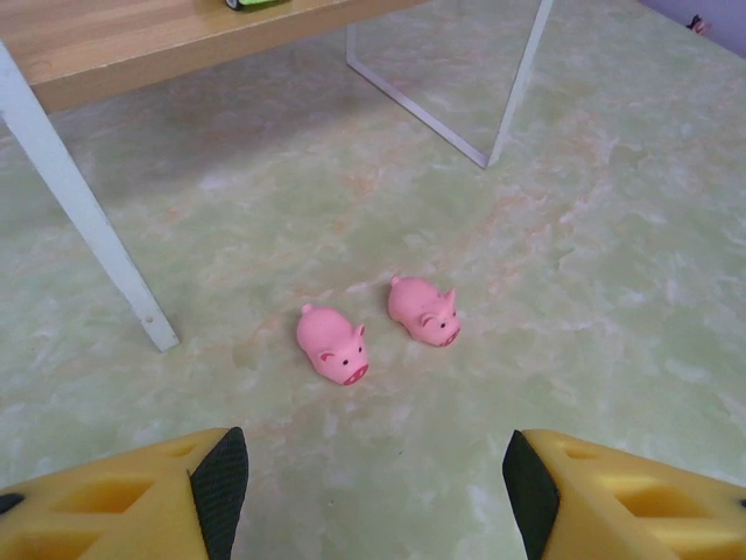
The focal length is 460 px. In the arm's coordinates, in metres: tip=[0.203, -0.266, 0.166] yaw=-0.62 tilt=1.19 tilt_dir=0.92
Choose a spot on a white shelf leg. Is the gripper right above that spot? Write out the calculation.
White shelf leg: pixel (25, 116)
Spot straight below the gripper: (351, 547)
Offset right in the picture: about -0.116 m
Offset up in the picture: about 0.094 m
Picture right, in the arm's axes = (cos(yaw), sin(yaw)) = (cos(-0.62), sin(-0.62)) = (0.814, -0.581)
Picture up, in the arm's axes = (-sin(yaw), cos(yaw)) = (0.581, 0.814)
Move = offset right * picture right + offset up * picture up = -0.116 * (0.814, -0.581) + 0.094 * (0.581, 0.814) = (-0.040, 0.144) m
New position = tip + move = (0.203, -0.266) + (-0.040, 0.144) = (0.163, -0.122) m
Length of the move = sqrt((-0.040)^2 + 0.144^2) = 0.149 m
Lined up (within 0.02 m)? 0.149 >= 0.02, so no
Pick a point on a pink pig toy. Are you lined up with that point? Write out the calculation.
Pink pig toy: pixel (335, 349)
Spot straight below the gripper: (351, 547)
Offset right in the picture: about -0.015 m
Offset up in the picture: about 0.089 m
Picture right, in the arm's axes = (cos(yaw), sin(yaw)) = (cos(-0.62), sin(-0.62)) = (0.814, -0.581)
Picture up, in the arm's axes = (-sin(yaw), cos(yaw)) = (0.581, 0.814)
Move = offset right * picture right + offset up * picture up = -0.015 * (0.814, -0.581) + 0.089 * (0.581, 0.814) = (0.039, 0.081) m
New position = tip + move = (0.203, -0.266) + (0.039, 0.081) = (0.242, -0.185) m
Length of the move = sqrt(0.039^2 + 0.081^2) = 0.090 m
Lined up (within 0.02 m)? 0.090 >= 0.02, so no
